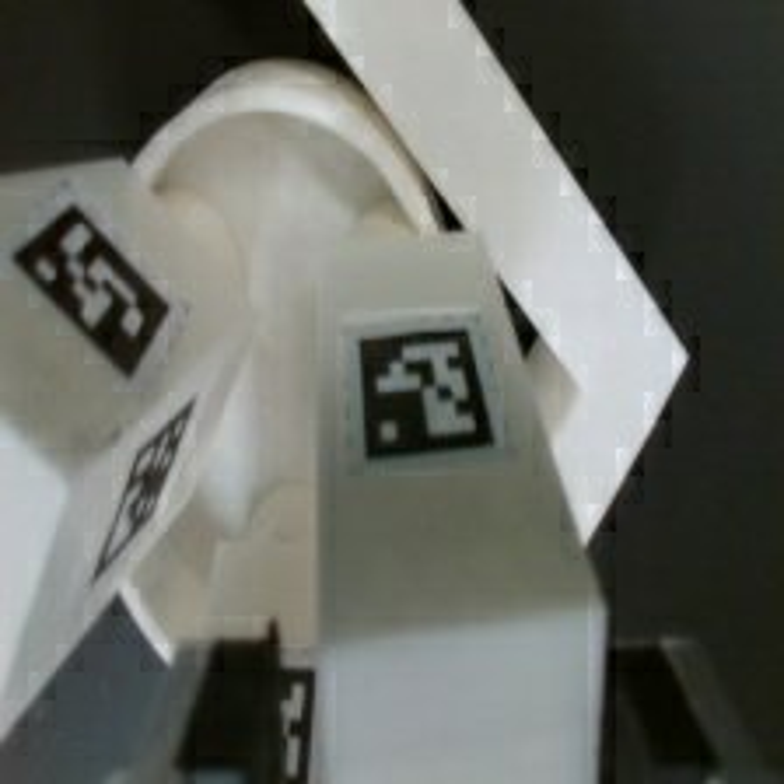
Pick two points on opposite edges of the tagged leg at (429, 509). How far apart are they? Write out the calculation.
Physical span ≈ 3.3 cm
Endpoints: (320, 509), (561, 509)
Apparent span = 561 − 320 = 241 px
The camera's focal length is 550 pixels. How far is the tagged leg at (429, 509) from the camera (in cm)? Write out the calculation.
Distance = focal length × physical span ÷ apparent span = 550 × 3.3 ÷ 241 = 7.5 cm
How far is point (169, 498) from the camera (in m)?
0.124
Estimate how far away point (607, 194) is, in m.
0.162
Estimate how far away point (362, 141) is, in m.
0.123
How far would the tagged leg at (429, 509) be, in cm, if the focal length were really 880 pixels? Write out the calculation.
Distance = focal length × physical span ÷ apparent span = 880 × 3.3 ÷ 241 = 12.0 cm
